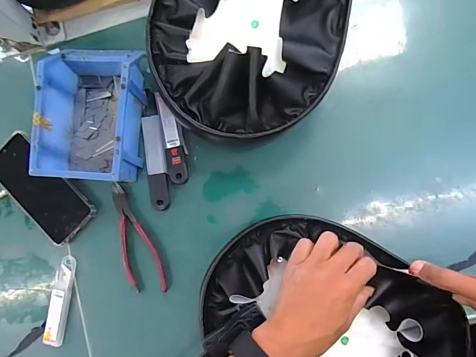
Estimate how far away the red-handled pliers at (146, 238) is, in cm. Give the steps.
Edge pixels: (117, 182), (138, 290)
Actual size across the line of sight: about 15.2 cm
Apparent size = sqrt((138 - 117)^2 + (290 - 182)^2) = 110 px
Focal length: about 340 px
Depth = focal length * actual size / apparent size = 340 * 15.2 / 110 = 47.0 cm
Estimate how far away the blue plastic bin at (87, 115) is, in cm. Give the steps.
Edge pixels: (87, 50), (87, 179)
Actual size across the line of sight: about 16.9 cm
Apparent size = 179 - 50 = 129 px
Depth = focal length * actual size / apparent size = 340 * 16.9 / 129 = 44.5 cm
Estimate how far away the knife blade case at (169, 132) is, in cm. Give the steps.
Edge pixels: (158, 92), (174, 183)
Actual size across the line of sight: about 12.6 cm
Apparent size = sqrt((174 - 158)^2 + (183 - 92)^2) = 92 px
Depth = focal length * actual size / apparent size = 340 * 12.6 / 92 = 46.6 cm
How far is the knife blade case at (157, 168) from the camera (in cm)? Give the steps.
Edge pixels: (151, 115), (160, 210)
Actual size across the line of sight: about 13.0 cm
Apparent size = sqrt((160 - 151)^2 + (210 - 115)^2) = 95 px
Depth = focal length * actual size / apparent size = 340 * 13.0 / 95 = 46.5 cm
